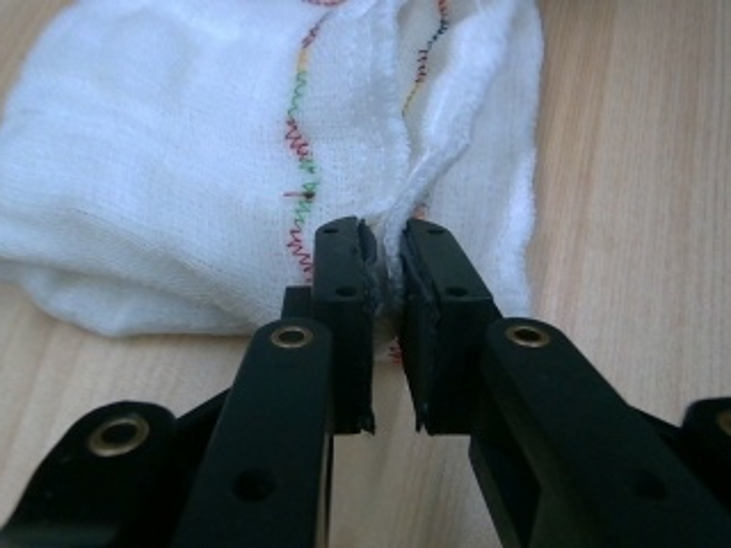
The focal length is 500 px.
**Need the closer of the spot at 693,512 and the spot at 389,263 to the camera. Reply in plain English.**
It looks like the spot at 693,512 is nearer.

**At what distance from the camera does the spot at 613,350 appear? Reply in plain English.**
Looks like 0.127 m.

**Give an estimate of the distance between the spot at 613,350 and the spot at 373,160. Reply in plain English.**
Estimated: 0.078 m.

**The spot at 373,160 closer than the spot at 437,313? (Y/N)**
N.

**distance from camera to the spot at 46,437? Reply in plain English.**
The depth is 0.120 m.

**depth from camera for the spot at 293,361
Reply in plain English.**
0.068 m.

**Quick check: how far is the spot at 293,361 from the spot at 389,263? Reply in plain English.**
roughly 0.036 m

**how far the spot at 46,437 from the spot at 437,313
Reply in plain English.**
It's about 0.106 m.

